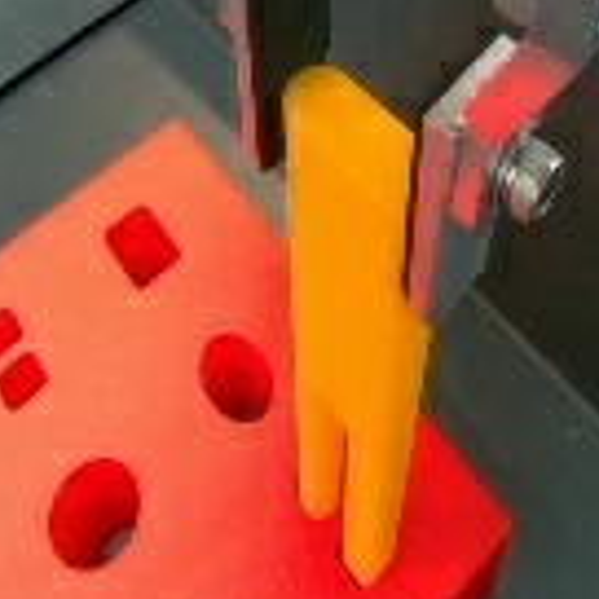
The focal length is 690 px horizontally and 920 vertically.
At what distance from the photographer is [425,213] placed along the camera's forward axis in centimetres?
12.2

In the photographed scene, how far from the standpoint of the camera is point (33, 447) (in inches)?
11.07

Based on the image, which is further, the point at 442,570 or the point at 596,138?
the point at 596,138

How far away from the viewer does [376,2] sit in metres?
0.345

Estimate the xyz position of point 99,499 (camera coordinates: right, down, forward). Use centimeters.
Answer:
(-8.4, 6.4, 29.0)

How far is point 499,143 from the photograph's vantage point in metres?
0.107

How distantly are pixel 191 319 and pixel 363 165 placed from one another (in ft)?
0.580

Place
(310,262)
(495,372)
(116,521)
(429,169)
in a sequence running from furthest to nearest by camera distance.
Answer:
(495,372) > (116,521) > (310,262) > (429,169)

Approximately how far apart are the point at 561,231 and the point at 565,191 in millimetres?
16

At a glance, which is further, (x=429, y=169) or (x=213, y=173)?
(x=213, y=173)

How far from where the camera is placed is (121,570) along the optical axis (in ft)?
0.833

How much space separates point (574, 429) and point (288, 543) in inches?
5.96

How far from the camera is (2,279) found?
324mm

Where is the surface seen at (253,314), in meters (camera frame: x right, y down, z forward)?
(-0.020, 0.005, 0.303)

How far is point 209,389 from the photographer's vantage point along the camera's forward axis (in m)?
0.304

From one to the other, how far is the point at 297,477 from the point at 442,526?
0.187 ft

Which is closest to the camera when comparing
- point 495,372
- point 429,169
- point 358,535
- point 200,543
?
point 429,169

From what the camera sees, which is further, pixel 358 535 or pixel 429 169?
pixel 358 535

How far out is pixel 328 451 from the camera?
233 millimetres

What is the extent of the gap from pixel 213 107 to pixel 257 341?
177 millimetres

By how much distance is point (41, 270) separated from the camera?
324 millimetres

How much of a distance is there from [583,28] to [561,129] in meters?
0.196

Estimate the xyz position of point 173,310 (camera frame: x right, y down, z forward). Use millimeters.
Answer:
(-55, 4, 307)
